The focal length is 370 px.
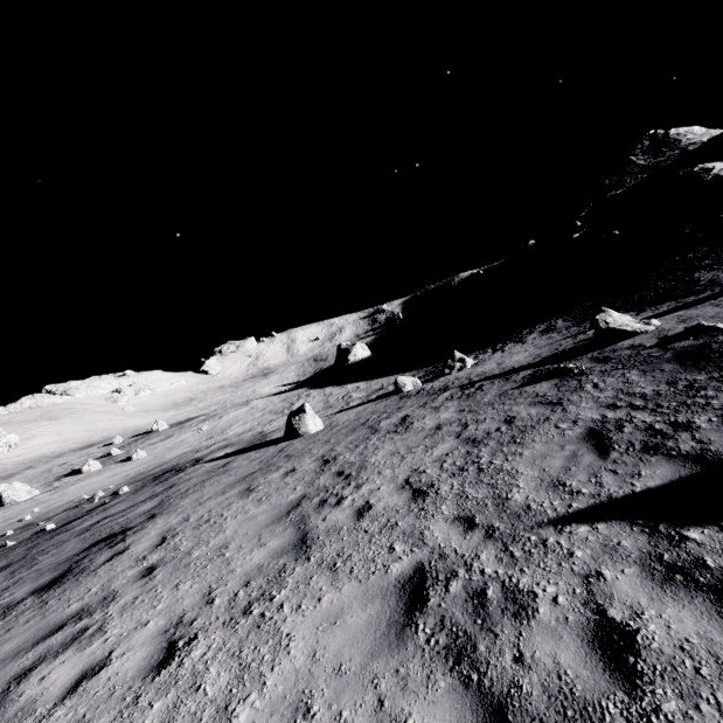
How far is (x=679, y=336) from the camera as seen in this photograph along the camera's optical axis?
9.78 meters

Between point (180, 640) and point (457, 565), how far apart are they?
11.8 ft

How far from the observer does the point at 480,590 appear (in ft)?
13.1

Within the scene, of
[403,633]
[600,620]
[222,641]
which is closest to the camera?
[600,620]

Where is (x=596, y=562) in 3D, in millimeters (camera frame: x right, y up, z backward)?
(2401, -2066, -3825)

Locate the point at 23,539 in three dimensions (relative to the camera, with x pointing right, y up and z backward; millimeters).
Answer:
(-11830, -6262, -12963)

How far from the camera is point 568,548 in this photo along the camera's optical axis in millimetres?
4135

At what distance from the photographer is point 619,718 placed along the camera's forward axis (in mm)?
2530

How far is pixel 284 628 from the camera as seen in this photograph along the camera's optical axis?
433 centimetres

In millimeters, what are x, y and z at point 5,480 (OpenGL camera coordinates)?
(-32937, -11120, -34225)

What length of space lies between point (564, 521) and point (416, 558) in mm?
1886

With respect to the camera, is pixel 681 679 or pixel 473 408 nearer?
pixel 681 679

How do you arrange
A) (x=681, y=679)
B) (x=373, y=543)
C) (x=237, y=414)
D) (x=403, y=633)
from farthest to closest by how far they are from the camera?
1. (x=237, y=414)
2. (x=373, y=543)
3. (x=403, y=633)
4. (x=681, y=679)

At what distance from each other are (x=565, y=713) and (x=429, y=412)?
916cm

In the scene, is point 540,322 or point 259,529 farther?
point 540,322

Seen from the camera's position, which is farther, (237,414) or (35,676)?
(237,414)

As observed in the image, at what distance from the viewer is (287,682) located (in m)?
3.62

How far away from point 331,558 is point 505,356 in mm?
15627

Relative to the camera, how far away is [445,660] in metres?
3.36

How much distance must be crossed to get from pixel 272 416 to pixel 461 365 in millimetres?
17575

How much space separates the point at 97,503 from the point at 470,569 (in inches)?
655

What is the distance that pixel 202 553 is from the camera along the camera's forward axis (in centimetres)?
694

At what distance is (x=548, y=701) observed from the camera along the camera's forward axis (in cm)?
278
